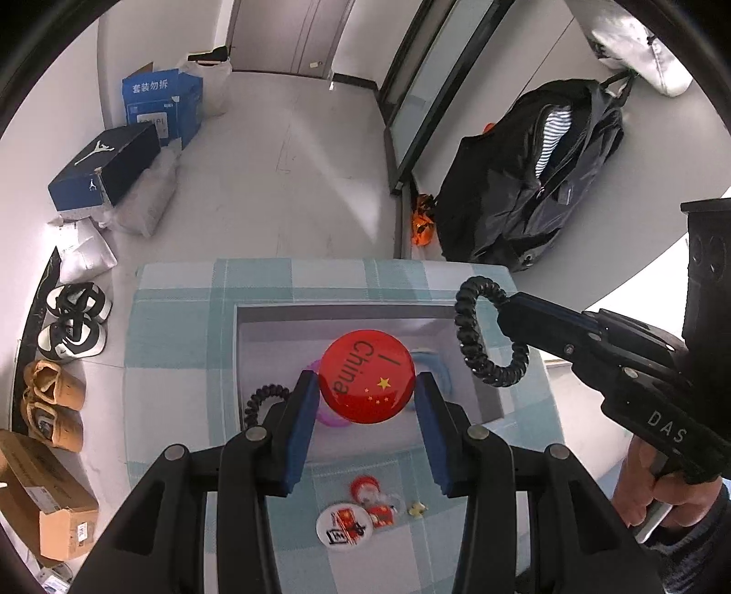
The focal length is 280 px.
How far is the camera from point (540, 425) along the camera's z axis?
261mm

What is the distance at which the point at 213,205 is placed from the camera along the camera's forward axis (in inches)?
30.16

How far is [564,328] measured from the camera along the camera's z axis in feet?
0.327

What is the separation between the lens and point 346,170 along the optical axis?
3.428 feet

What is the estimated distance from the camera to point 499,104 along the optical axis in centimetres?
53.8

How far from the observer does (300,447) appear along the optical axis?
0.080 metres

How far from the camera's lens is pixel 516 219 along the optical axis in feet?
1.352

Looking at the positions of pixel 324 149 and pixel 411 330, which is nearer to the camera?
pixel 411 330

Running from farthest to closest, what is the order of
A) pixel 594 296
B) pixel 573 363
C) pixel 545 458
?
pixel 594 296, pixel 573 363, pixel 545 458

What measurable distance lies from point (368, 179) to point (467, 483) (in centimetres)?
115.3

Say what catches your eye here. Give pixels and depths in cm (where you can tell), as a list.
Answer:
- light blue ring (434, 365)
- purple ring (333, 418)
- white box (338, 320): 20.1 cm
- white badge (343, 525): 16.3 cm
- round red badge (368, 376): 11.7 cm
- tiny yellow charm (417, 507): 18.6 cm

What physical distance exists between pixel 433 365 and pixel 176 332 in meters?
0.223

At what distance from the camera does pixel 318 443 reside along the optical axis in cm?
19.0

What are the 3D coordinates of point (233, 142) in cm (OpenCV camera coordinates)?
(-55.8, -71.9, 94.3)

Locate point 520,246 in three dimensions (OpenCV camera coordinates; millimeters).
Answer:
(268, -112, 425)

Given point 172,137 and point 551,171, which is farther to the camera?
point 172,137

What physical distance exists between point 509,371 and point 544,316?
0.029m

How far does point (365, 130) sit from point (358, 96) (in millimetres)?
605
